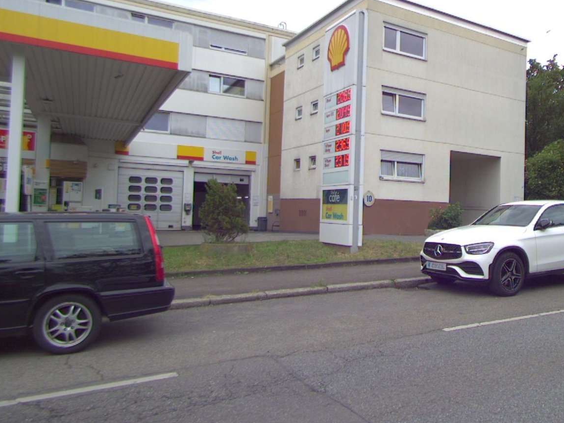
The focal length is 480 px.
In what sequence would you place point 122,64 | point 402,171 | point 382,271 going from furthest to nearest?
point 402,171 → point 122,64 → point 382,271

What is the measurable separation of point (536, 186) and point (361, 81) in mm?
24553

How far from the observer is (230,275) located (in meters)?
9.55

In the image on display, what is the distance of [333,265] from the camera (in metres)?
10.5

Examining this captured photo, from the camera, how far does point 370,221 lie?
66.1 ft

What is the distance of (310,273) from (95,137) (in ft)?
73.8

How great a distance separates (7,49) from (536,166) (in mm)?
30649

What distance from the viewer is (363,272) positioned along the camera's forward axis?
9330mm

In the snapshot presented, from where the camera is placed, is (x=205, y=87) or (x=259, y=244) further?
(x=205, y=87)

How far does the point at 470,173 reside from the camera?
24949mm

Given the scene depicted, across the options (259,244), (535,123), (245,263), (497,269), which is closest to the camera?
(497,269)

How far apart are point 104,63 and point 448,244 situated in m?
9.90

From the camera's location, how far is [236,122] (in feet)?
104

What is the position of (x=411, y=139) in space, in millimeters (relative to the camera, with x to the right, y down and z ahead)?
(5810, -3106, 20947)

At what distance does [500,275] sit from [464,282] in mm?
1160

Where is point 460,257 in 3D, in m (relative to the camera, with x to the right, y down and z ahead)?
(2.98, 0.75, 7.75)

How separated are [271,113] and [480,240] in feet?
81.7

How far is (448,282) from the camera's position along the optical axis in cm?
879

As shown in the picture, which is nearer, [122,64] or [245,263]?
[245,263]

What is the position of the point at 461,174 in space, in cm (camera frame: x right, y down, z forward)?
(995, -194, 2566)

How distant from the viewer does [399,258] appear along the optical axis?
37.8 feet

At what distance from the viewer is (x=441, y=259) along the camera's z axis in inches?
316

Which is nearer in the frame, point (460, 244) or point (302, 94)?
point (460, 244)
